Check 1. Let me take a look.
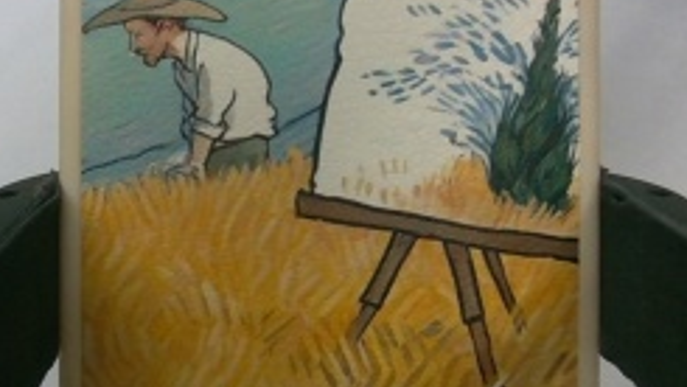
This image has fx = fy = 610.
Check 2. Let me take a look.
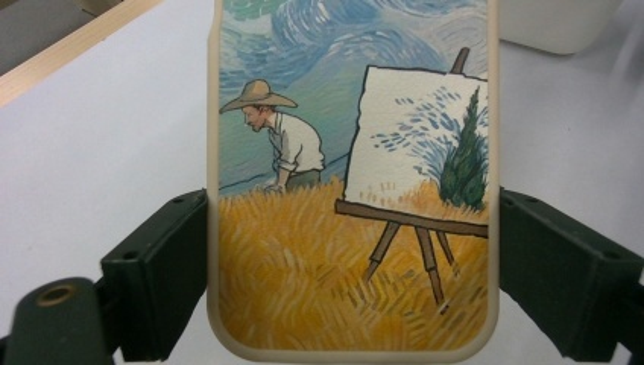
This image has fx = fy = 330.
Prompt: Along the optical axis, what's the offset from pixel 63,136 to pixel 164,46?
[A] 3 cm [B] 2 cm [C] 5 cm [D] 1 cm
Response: [C] 5 cm

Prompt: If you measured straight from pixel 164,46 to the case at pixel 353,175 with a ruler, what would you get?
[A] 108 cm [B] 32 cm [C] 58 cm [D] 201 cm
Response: [B] 32 cm

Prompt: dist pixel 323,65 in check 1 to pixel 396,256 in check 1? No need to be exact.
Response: 3 cm

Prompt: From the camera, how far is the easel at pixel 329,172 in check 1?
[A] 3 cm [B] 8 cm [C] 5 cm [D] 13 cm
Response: [B] 8 cm

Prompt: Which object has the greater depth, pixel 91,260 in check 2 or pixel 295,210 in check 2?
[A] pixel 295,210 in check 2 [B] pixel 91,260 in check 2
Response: [B] pixel 91,260 in check 2

